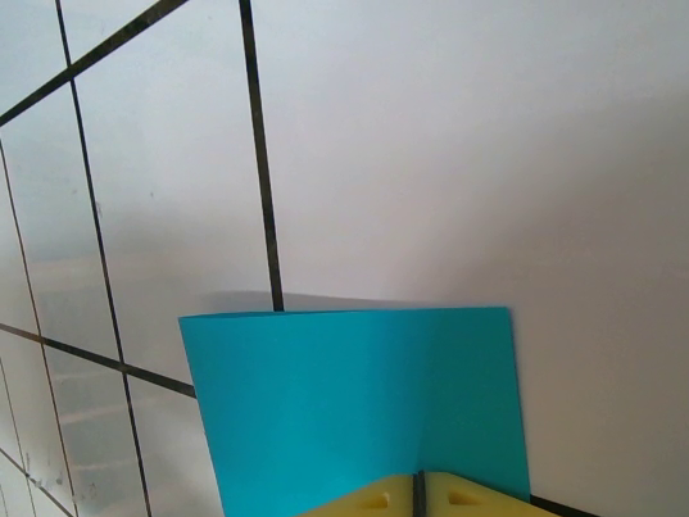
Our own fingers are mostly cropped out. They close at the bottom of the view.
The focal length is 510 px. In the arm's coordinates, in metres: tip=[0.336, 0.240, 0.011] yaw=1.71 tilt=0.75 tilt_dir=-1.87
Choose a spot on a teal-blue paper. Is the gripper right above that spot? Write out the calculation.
Teal-blue paper: at (323, 403)
Spot straight below the gripper: (428, 495)
Gap right in the image ≈ -0.024 m
Gap up in the image ≈ 0.015 m
Image right, in the arm's axes = (cos(yaw), sin(yaw)) = (cos(1.71), sin(1.71)) = (-0.139, 0.990)
Image up, in the arm's axes = (-sin(yaw), cos(yaw)) = (-0.990, -0.139)
Move = gap right × image right + gap up × image up = -0.024 × (-0.139, 0.990) + 0.015 × (-0.990, -0.139) = (-0.012, -0.026) m
New position = tip + move = (0.336, 0.240) + (-0.012, -0.026) = (0.324, 0.214) m
Distance to move = √((-0.012)² + (-0.026)²) = 0.029 m
Lined up (within 0.02 m)? 0.029 ≥ 0.02, so no
